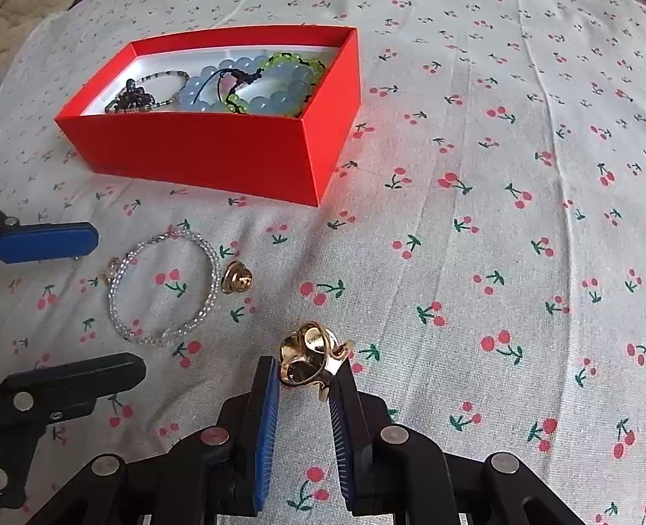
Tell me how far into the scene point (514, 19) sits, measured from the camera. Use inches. I'd estimate 10.2 in.
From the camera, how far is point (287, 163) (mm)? Depth: 160 mm.
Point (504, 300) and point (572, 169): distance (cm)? About 10.5 cm, straight-line.
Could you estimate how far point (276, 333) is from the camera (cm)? Roughly 14.9 cm from the viewpoint.
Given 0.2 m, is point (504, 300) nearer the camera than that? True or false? True.
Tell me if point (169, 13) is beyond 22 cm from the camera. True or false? True.
